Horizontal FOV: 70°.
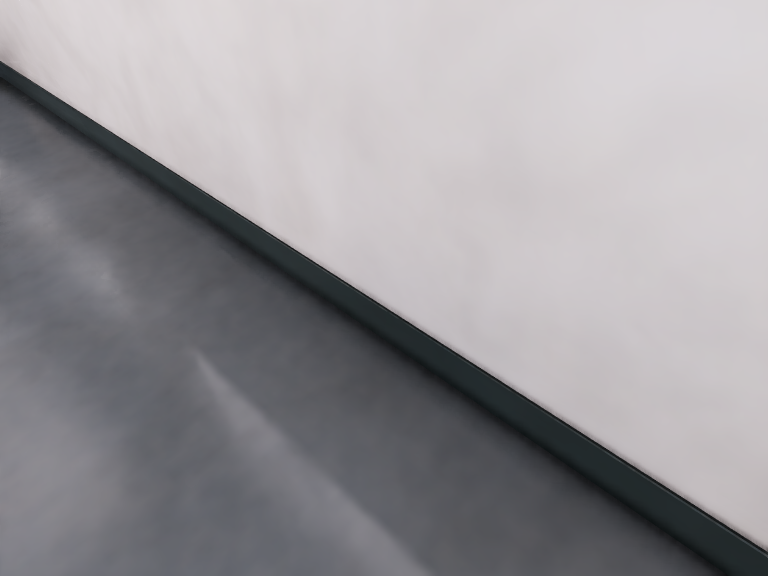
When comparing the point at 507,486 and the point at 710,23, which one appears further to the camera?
the point at 507,486

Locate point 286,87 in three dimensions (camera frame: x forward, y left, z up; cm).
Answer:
(97.5, 17.3, 35.6)

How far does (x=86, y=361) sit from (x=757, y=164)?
1249mm

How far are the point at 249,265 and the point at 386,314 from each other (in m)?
0.467

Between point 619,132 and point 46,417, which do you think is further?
point 46,417

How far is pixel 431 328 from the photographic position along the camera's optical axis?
105.5 cm

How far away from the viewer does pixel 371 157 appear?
2.979ft

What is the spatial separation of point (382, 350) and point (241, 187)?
530 mm

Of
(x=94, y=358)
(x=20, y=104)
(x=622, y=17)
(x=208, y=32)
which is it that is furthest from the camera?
(x=20, y=104)

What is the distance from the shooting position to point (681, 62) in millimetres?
507

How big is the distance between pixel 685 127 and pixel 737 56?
0.076 m

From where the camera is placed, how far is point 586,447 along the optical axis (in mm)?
895

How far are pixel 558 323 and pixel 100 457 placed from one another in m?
0.858

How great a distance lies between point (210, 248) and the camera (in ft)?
4.861

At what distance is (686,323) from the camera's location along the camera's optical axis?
0.649m

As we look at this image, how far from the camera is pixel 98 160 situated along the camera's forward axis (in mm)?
1885

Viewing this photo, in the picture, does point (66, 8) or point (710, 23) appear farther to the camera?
point (66, 8)

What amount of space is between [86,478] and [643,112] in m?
1.054

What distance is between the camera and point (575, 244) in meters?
0.704

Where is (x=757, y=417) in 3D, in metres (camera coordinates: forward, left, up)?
(0.648, -0.440, -0.153)

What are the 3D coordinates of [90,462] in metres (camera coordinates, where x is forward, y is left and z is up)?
(1.020, 0.545, -0.324)

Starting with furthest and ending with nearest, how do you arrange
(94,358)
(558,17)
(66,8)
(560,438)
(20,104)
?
1. (20,104)
2. (66,8)
3. (94,358)
4. (560,438)
5. (558,17)

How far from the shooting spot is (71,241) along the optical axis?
1543 mm
